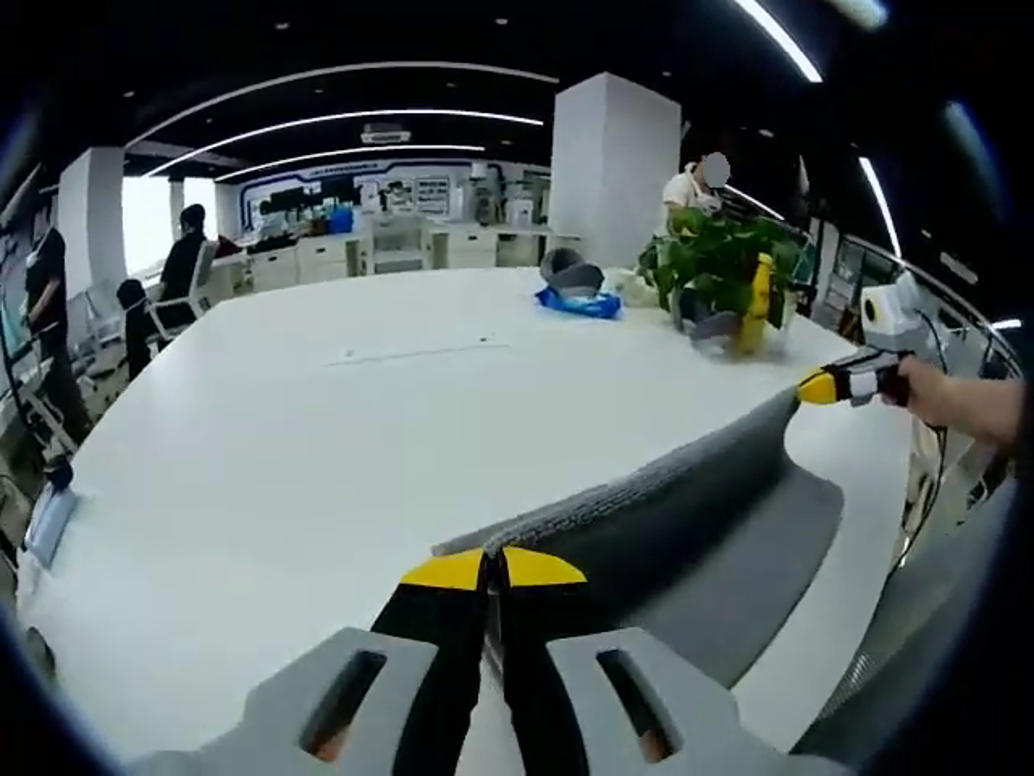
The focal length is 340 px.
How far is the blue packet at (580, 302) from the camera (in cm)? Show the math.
True size: about 17.5 cm
Edge pixels: (536, 298), (620, 307)
Size in pixels = sqrt((620 - 536)^2 + (307 - 298)^2) = 84 px
Distance from the camera = focal length * true size / size in pixels = 340 * 17.5 / 84 = 70.8 cm
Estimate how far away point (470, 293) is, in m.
0.754
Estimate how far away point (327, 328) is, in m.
0.541
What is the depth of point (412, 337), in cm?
51.4
